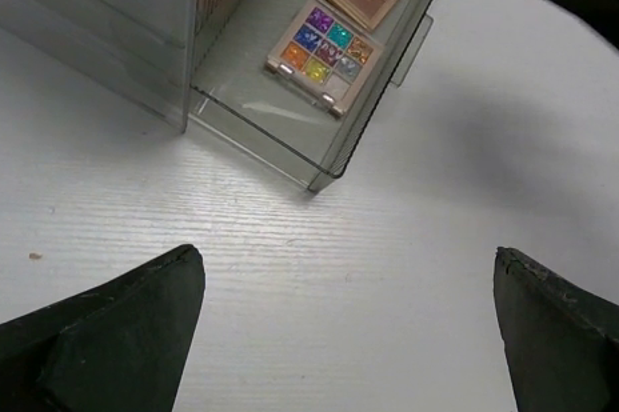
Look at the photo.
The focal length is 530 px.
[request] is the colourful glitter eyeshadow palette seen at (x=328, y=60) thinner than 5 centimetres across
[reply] No.
